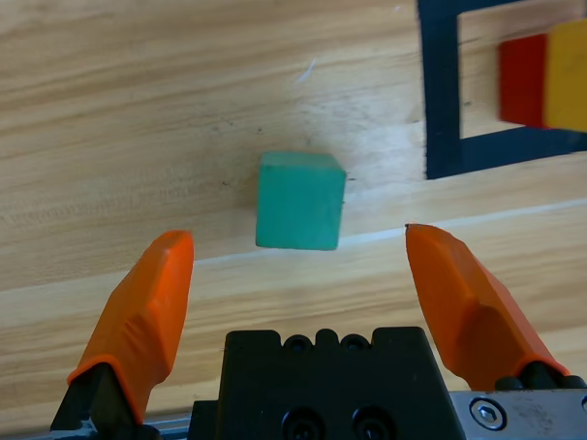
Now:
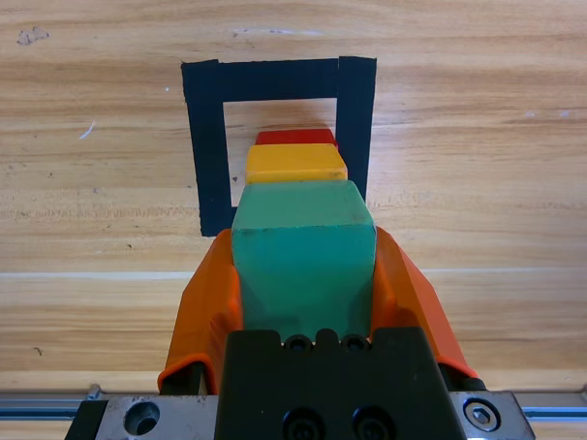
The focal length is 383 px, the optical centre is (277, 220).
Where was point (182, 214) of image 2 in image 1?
[404, 156]
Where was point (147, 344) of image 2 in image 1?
[353, 326]
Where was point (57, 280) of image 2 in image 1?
[256, 260]
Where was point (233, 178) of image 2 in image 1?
[465, 104]
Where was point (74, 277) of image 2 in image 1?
[275, 254]
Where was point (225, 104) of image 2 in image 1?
[460, 16]
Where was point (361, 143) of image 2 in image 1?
out of view
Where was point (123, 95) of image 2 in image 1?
[348, 23]
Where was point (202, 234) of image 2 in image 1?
[428, 177]
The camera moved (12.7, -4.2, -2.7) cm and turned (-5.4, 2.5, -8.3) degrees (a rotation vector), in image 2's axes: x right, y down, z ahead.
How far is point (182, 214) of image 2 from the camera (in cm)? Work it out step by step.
Same point in image 1: (404, 156)
Lens distortion: small
Without the rotation = (404, 156) rotated by (5.4, -2.5, 8.3) degrees = (398, 138)
Parallax in x = 398 - 182 = 216 px
Pixels from centre = 398 - 277 = 121 px
Depth = (focal length * move right - pixels from centre * move ahead) / parallax = (383 * 12.7 - 121 * (-2.7)) / 216 = (4864.1 - (-326.7)) / 216 = 5190.8 / 216 = 24.0 cm
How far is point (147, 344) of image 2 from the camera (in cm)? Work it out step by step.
Same point in image 1: (353, 326)
Lens distortion: small
Without the rotation = (353, 326) rotated by (5.4, -2.5, 8.3) degrees = (321, 296)
Parallax in x = 321 - 147 = 174 px
Pixels from centre = 321 - 277 = 44 px
Depth = (focal length * move right - pixels from centre * move ahead) / parallax = (383 * 12.7 - 44 * (-2.7)) / 174 = (4864.1 - (-118.8)) / 174 = 4982.9 / 174 = 28.6 cm
